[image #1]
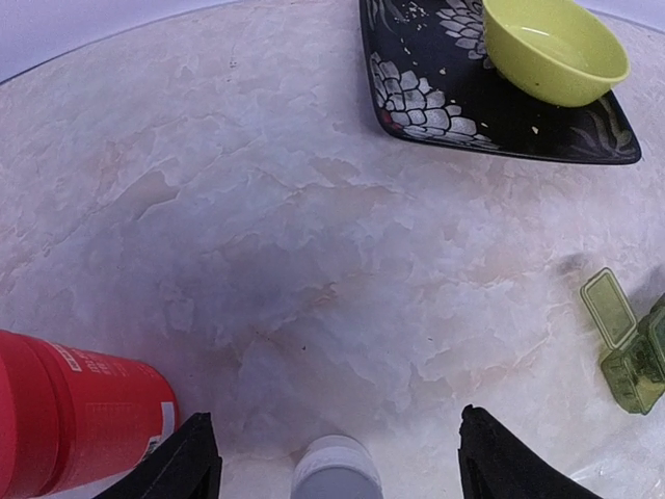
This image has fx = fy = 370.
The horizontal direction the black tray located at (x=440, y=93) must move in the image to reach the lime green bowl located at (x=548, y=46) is right.
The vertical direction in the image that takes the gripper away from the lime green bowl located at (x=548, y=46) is down.
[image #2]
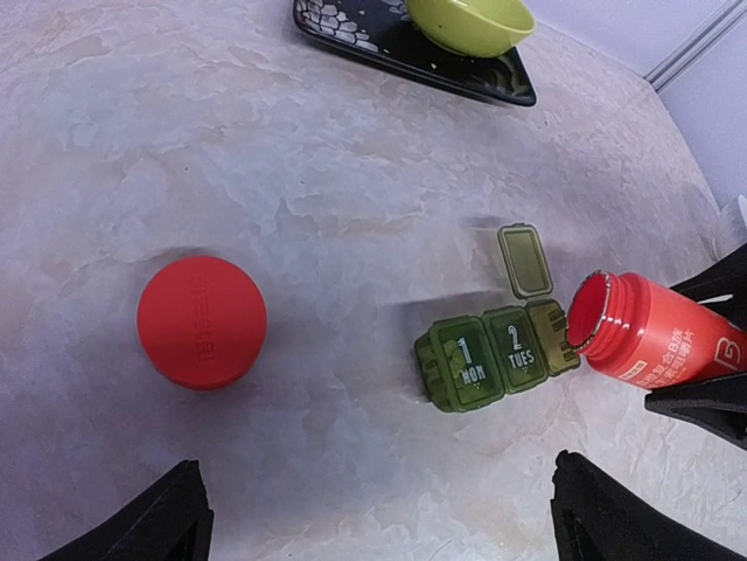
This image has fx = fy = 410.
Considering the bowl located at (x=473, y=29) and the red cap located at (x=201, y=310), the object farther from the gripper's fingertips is the bowl.
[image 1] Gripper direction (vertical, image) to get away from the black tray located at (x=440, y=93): down.
